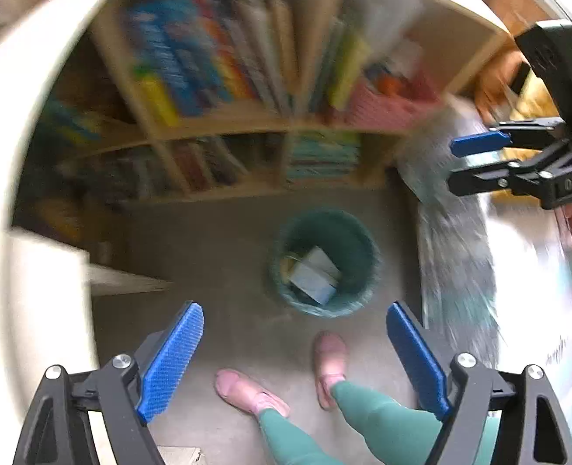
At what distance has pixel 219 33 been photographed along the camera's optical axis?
0.313 metres

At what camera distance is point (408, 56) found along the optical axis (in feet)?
1.510

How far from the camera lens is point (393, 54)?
1.529ft

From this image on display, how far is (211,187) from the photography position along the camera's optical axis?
833mm

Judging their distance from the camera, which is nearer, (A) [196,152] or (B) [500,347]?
(B) [500,347]

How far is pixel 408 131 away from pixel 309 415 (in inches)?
35.03

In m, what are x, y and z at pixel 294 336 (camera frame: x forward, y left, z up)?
(0.808, -0.026, -0.326)

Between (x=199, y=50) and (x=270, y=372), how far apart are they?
33.43 inches

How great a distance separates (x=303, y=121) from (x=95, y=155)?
480 mm

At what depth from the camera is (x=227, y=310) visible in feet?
2.636

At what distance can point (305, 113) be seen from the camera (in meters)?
0.478

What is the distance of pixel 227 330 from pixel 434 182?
739 millimetres

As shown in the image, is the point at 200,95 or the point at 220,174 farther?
the point at 220,174

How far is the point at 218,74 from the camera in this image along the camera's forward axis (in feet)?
1.331

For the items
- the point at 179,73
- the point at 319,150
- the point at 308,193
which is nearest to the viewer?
the point at 179,73

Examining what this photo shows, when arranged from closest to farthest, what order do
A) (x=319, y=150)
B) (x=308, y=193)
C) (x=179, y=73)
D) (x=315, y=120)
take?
(x=179, y=73), (x=315, y=120), (x=319, y=150), (x=308, y=193)

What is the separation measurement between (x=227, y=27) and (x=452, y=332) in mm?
796

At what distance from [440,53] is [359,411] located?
2.533 ft

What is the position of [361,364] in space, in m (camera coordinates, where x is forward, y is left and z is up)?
(0.804, -0.252, -0.441)

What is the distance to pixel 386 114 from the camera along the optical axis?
0.460 metres

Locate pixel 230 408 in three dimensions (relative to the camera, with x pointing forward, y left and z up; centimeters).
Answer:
(72.7, 18.5, -56.8)

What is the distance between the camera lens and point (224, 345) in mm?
777
